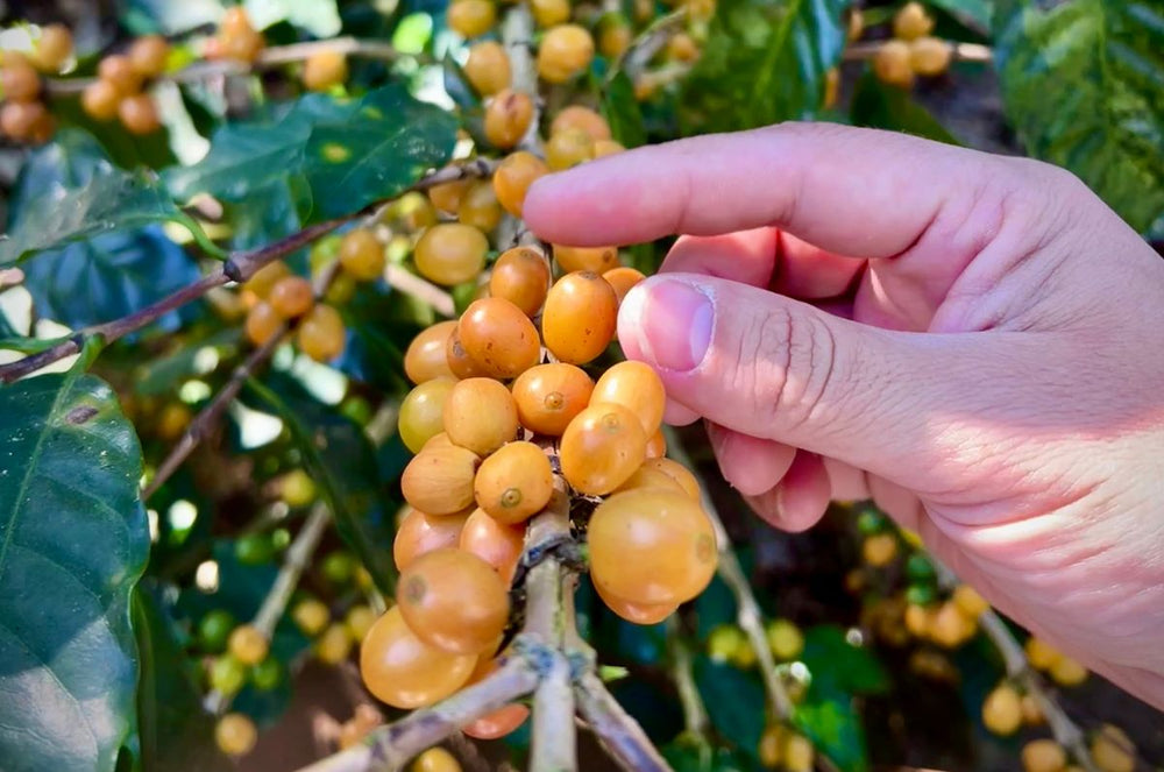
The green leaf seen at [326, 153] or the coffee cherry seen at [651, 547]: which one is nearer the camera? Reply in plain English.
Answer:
Closer: the coffee cherry
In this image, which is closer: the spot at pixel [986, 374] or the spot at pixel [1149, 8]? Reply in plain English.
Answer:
The spot at pixel [986, 374] is closer to the camera.
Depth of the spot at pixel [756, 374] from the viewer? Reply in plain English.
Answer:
17.4 centimeters, roughly.
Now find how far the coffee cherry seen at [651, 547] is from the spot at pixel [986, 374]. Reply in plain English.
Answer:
Estimated: 7.0 centimeters.
